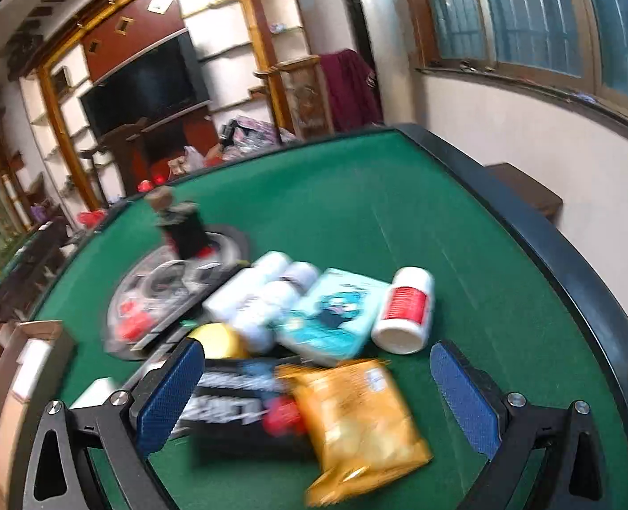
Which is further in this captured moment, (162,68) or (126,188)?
(162,68)

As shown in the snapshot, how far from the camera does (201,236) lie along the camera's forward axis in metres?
0.315

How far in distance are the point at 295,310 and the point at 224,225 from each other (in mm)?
225

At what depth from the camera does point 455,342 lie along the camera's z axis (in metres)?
0.163

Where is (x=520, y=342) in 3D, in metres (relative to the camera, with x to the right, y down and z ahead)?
(0.145, 0.061, 0.145)

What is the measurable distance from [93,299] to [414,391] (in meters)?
0.424

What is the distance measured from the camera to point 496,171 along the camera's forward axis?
0.901m

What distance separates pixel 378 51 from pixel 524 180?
3.988 feet

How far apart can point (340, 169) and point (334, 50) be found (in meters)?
1.766

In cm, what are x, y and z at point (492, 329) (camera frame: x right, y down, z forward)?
(12.8, 5.3, 16.2)

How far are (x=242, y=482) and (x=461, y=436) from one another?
0.131 m

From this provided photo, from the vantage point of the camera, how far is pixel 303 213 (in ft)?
1.129

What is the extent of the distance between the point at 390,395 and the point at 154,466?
0.563 ft

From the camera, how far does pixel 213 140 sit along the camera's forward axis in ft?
6.634

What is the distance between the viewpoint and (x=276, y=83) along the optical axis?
1.753 meters

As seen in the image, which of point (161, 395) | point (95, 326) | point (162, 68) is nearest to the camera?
point (161, 395)

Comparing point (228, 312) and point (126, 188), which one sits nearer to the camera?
point (228, 312)

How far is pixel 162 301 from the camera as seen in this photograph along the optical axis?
26.6 centimetres

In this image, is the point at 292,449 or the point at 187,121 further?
the point at 187,121

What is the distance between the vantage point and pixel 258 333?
0.174 metres

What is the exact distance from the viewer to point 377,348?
175mm

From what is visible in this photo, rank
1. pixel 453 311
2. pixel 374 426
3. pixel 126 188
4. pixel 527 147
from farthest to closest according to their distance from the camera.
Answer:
pixel 126 188, pixel 527 147, pixel 453 311, pixel 374 426

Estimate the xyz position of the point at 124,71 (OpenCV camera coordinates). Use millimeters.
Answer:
(-1542, -1505, 1436)
